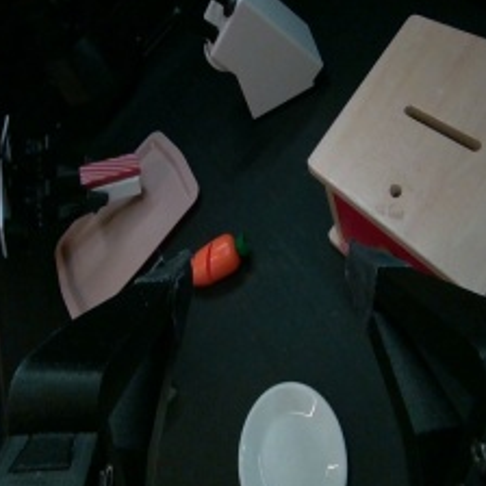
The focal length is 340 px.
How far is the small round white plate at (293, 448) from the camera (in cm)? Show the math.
Real size: about 9.3 cm
Edge pixels: (241, 441), (343, 441)
Size in pixels = 343 - 241 = 102 px
Distance = focal length * real size / size in pixels = 340 * 9.3 / 102 = 31.0 cm
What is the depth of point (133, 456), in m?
0.099
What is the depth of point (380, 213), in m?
0.248
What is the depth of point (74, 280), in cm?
49.8
